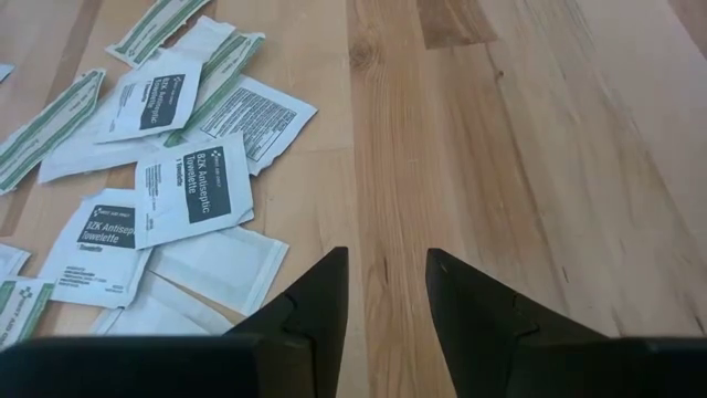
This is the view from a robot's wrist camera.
Q1. Were the plain white packet at (222, 263) exchanged with an item placed at the very middle of the picture, in which direction, right or left, would the plain white packet at (222, 263) be carried?
A1. right

Q2. A crop window starts centred on the image; to bring it closer to the plain white packet at (222, 263), should it slide left or right?
A2. left

Q3. Counting pixel rows from the top of the image, which of the plain white packet at (222, 263) or the square white packet at (192, 181) has the higher row index?
A3. the plain white packet

Q4. Sweeping left in the camera image, does the gripper travel away from or toward the square white packet at (192, 181)?
A4. toward

Q5. Suppose the photo is turned upside down. Does the square white packet at (192, 181) end up nearer the bottom than the plain white packet at (222, 263)?
A5. yes

